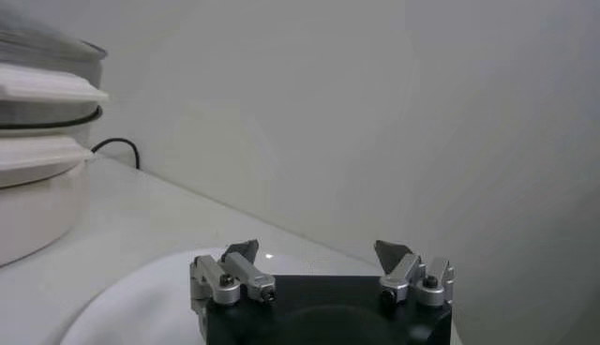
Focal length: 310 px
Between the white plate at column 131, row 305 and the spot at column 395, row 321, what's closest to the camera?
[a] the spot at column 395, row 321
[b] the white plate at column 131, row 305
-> a
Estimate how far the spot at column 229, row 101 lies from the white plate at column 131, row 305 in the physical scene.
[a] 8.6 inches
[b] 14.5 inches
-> b
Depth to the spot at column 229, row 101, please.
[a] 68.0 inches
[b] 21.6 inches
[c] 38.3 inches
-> b
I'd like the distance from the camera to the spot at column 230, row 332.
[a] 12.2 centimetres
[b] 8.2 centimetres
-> a
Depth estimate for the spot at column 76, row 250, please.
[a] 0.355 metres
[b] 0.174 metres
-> a
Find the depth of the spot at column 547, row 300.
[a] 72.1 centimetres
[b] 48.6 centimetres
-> b
